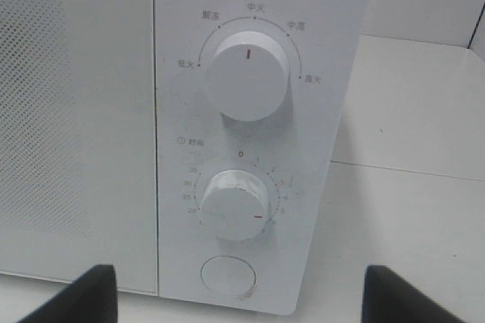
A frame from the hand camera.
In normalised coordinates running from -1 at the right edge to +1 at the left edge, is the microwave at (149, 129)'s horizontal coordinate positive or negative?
Positive
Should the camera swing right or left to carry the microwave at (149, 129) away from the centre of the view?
Right
